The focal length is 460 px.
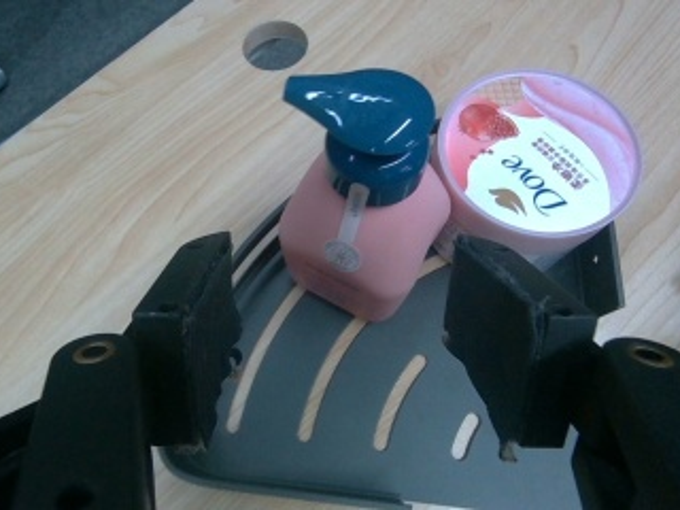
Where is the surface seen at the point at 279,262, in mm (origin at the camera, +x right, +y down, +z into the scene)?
(-38, 5, 283)

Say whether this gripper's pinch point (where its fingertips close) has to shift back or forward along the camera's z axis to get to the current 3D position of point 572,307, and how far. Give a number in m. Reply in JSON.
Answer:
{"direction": "back", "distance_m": 0.036}

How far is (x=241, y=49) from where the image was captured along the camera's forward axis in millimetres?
349

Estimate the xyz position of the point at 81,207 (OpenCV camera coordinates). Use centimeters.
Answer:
(-17.6, -3.3, 29.9)

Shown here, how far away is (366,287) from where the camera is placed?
208 millimetres

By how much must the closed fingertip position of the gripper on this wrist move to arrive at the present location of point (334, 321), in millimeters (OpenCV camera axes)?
(-3, 32, 159)

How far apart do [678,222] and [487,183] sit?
156 millimetres

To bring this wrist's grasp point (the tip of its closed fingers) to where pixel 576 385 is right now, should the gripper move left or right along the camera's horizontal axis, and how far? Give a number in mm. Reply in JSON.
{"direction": "right", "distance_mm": 40}

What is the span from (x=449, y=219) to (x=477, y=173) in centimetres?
2.9

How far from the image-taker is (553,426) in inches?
3.25

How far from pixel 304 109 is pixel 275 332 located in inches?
6.07

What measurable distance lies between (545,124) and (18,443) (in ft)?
0.81

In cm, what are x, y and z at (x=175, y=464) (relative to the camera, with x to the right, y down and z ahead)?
(-7.9, 10.1, 21.5)

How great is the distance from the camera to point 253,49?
369 mm

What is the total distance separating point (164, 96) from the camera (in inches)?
13.12

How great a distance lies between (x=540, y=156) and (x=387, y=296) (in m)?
0.10

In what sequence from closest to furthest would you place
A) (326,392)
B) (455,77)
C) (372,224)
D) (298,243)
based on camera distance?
1. (372,224)
2. (298,243)
3. (326,392)
4. (455,77)

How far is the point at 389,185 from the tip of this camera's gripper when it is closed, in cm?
6.1

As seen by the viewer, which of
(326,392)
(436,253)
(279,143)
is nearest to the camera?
(326,392)

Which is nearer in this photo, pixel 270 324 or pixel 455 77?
pixel 270 324

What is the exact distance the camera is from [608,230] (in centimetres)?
25.3

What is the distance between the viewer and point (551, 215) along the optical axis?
8.69 inches

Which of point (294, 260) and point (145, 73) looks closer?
point (294, 260)

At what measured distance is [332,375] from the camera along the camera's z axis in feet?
0.86

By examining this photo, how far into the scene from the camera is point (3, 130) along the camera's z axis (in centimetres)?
106.3

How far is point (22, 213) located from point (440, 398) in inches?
11.65

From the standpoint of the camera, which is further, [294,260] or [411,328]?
[411,328]
